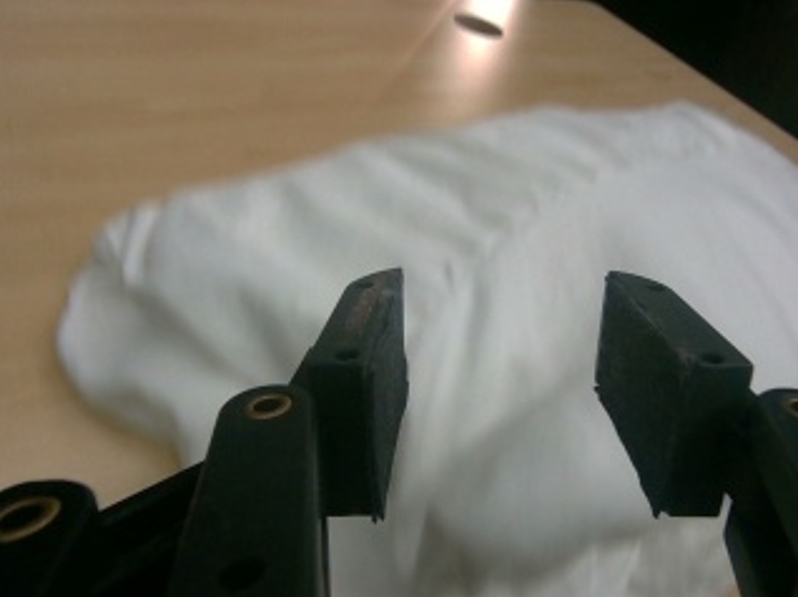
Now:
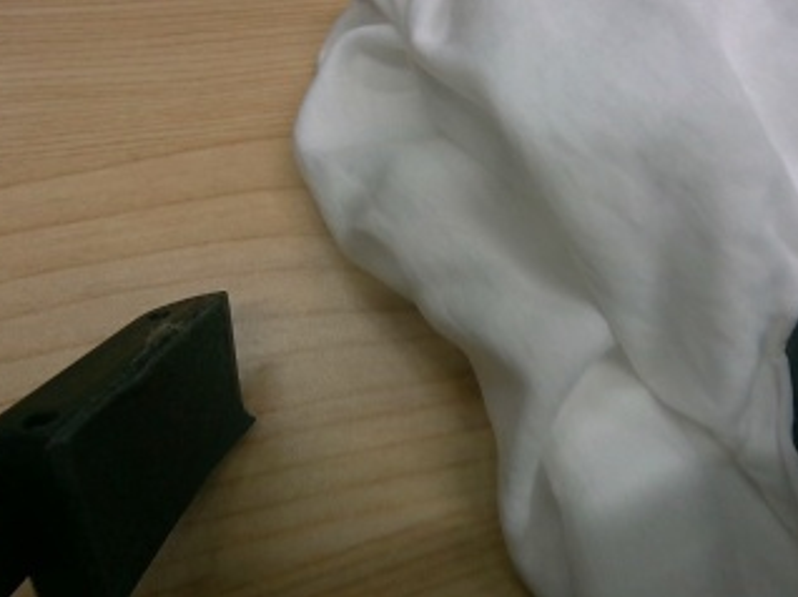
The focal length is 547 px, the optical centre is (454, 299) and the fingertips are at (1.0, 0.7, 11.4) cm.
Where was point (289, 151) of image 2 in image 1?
[52, 352]
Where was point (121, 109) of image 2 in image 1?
out of view
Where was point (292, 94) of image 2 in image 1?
[47, 319]
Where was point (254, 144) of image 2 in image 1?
[20, 354]
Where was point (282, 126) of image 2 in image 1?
[40, 342]
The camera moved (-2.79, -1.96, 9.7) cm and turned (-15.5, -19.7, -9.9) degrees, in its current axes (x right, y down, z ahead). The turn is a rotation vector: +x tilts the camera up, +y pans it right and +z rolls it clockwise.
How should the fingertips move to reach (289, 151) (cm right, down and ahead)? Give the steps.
In image 1: (52, 352)
Lens distortion: small, but the point shifts too little to triangulate reliably
Estimated depth ≈ 12.0 cm
Right of the camera = (x − centre x) × depth ÷ focal length = (289 − 454) × 12.0 ÷ 547 = -3.6 cm
Down from the camera = (y − centre y) × depth ÷ focal length = (151 − 299) × 12.0 ÷ 547 = -3.2 cm
From the fingertips = (right, down, depth) − fingertips = (-3.6, -3.2, 12.0) − (1.0, 0.7, 11.4) = (-4.6, -3.9, 0.6) cm
Between the fingers? no
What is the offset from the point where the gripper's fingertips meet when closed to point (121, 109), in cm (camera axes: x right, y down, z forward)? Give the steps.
In image 1: out of view, so can't triangulate
Estimated depth ≈ 12.1 cm
Right of the camera = (x − centre x) × depth ÷ focal length = (121 − 454) × 12.1 ÷ 547 = -7.4 cm
Down from the camera = (y − centre y) × depth ÷ focal length = (109 − 299) × 12.1 ÷ 547 = -4.2 cm
From the fingertips = (right, down, depth) − fingertips = (-7.4, -4.2, 12.1) − (1.0, 0.7, 11.4) = (-8.4, -4.9, 0.7) cm
Between the fingers? no
